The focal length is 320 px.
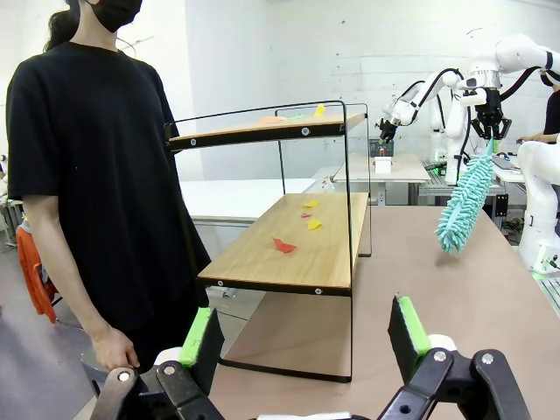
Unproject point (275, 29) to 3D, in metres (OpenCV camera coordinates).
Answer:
(-0.072, -2.173, 3.263)

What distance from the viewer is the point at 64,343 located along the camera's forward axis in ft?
5.555

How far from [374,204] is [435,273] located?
5.031 ft

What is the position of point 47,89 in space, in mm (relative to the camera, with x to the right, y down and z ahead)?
(-400, -215, 405)

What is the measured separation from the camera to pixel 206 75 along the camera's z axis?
2014 millimetres

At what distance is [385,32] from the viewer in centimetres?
298.3

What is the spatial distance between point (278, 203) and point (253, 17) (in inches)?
112.35

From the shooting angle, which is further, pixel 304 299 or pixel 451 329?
pixel 304 299

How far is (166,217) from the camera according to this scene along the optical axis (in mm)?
656

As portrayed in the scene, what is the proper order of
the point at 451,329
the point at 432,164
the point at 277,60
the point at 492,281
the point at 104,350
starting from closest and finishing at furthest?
the point at 451,329 < the point at 104,350 < the point at 492,281 < the point at 432,164 < the point at 277,60

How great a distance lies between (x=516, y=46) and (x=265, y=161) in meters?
2.413

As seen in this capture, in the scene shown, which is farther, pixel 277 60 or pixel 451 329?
pixel 277 60

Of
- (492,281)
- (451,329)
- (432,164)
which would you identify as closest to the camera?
(451,329)

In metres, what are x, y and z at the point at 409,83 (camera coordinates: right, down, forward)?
(1.419, -1.463, 3.114)

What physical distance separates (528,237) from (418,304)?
1.863 ft

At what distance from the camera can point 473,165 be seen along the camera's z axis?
687mm

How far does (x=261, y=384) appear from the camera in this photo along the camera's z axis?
0.406 m

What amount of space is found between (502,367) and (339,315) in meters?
0.490

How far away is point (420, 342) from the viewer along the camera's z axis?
9.9 centimetres

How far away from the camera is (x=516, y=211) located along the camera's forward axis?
3099 millimetres

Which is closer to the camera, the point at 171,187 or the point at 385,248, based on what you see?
the point at 171,187

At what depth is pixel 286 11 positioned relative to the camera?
10.353 feet

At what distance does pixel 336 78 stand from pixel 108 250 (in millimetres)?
3358
